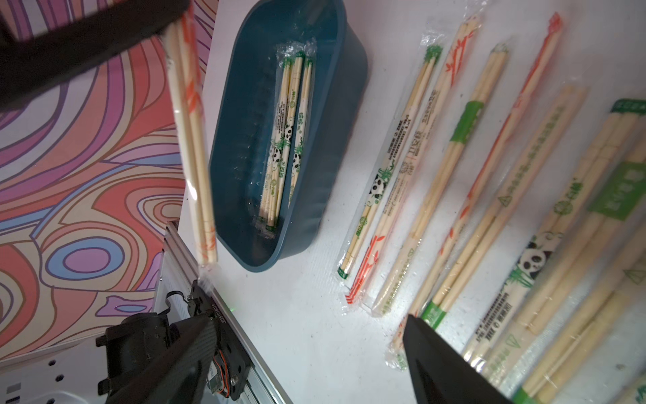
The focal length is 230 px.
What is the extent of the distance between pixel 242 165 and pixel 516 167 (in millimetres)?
292

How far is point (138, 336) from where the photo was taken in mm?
298

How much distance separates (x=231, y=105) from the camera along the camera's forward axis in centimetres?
29.1

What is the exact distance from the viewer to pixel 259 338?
309 millimetres

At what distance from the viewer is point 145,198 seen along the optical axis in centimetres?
50.8

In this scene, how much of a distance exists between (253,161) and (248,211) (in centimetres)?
6.8

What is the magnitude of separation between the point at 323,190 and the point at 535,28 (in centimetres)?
18.1

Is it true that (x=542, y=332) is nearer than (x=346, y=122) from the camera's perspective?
Yes

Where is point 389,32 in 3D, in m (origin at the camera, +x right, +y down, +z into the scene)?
(0.070, -0.146, 0.208)

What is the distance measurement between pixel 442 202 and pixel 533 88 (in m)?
0.083

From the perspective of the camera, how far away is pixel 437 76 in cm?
17.9

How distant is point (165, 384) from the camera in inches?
2.37

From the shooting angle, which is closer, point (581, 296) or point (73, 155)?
point (581, 296)

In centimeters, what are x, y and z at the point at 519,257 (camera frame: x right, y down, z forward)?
(13.2, 3.3, 14.4)

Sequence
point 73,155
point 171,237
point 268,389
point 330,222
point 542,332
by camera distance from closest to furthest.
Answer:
point 542,332 → point 330,222 → point 268,389 → point 73,155 → point 171,237

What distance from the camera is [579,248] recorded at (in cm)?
12.7

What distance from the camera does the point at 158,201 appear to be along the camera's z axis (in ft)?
1.735

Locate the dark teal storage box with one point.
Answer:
(315, 175)
